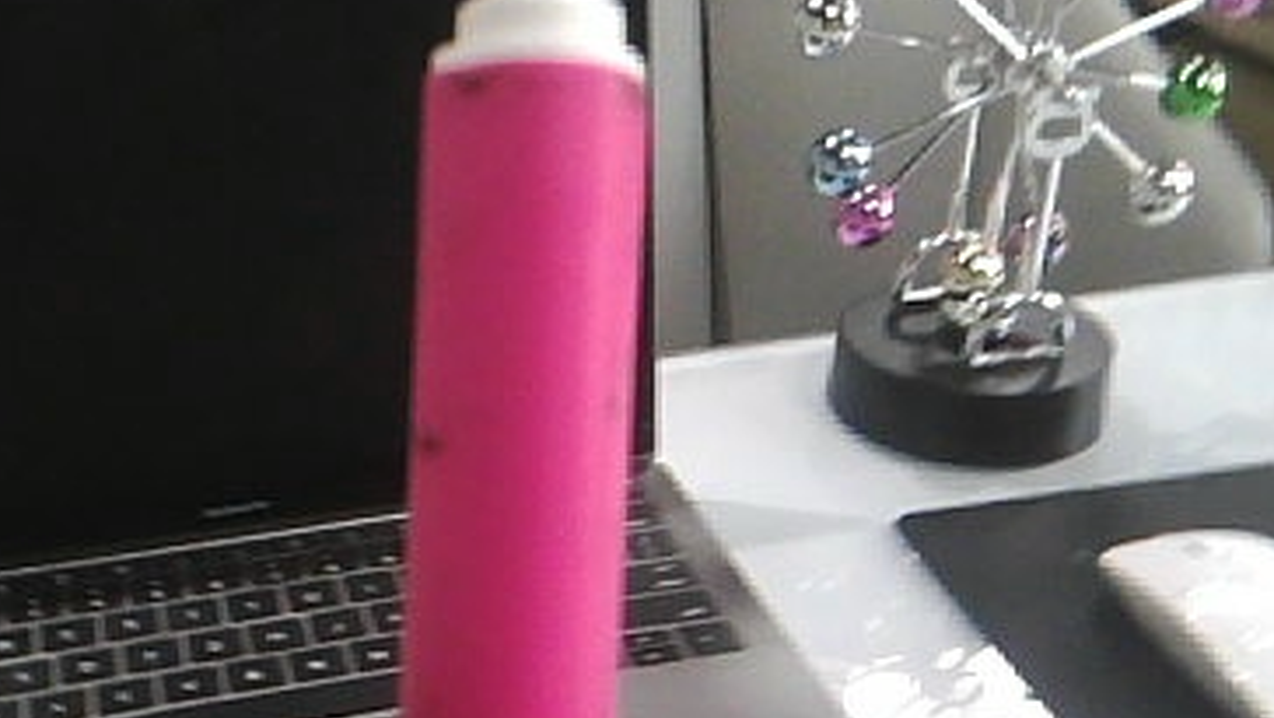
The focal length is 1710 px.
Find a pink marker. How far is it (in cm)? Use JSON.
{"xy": [530, 180], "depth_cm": 10.3}
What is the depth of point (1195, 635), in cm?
50.7
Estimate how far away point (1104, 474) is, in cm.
63.5
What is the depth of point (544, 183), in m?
0.103
